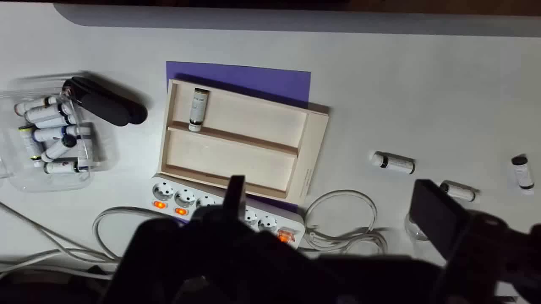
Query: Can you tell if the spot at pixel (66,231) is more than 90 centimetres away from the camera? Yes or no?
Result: No.
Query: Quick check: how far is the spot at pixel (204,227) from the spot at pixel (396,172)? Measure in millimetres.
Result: 578 millimetres.
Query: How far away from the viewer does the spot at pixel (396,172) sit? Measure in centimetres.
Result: 62.0 centimetres.
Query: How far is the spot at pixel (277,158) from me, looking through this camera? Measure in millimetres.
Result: 599 millimetres.
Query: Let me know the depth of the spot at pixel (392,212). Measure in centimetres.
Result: 65.0 centimetres.
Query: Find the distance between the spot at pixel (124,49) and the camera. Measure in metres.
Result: 0.538 metres.
